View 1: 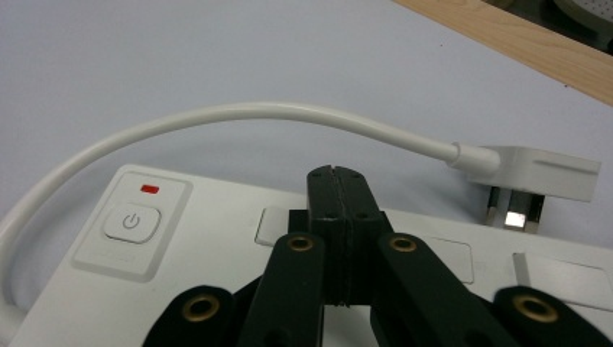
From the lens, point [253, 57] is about 20.1 centimeters away.
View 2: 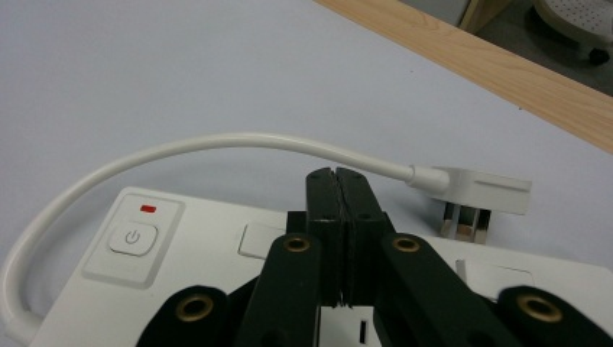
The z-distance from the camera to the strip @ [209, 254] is 12.7 centimeters.
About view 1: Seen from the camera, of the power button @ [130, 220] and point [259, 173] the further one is point [259, 173].
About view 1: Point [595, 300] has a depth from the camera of 9.8 centimeters.
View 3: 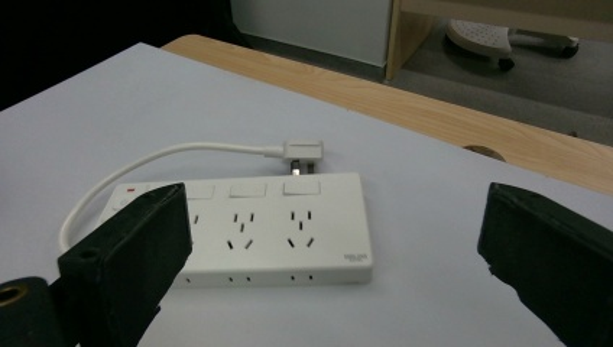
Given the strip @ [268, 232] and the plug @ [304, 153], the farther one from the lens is the plug.
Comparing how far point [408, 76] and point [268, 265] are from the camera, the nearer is point [268, 265].
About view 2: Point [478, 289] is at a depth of 11.9 centimeters.
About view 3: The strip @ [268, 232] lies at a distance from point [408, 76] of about 150.2 centimeters.
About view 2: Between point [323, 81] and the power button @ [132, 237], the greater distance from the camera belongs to point [323, 81].
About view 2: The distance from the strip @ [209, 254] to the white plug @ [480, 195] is 11.7 centimeters.
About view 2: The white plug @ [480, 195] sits 13.5 centimeters from the camera.
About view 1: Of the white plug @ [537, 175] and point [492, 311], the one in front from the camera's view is point [492, 311].
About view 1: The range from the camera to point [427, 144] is 12.3 centimeters.
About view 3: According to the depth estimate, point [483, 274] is 22.0 centimeters from the camera.
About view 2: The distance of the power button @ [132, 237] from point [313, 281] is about 10.0 centimeters.
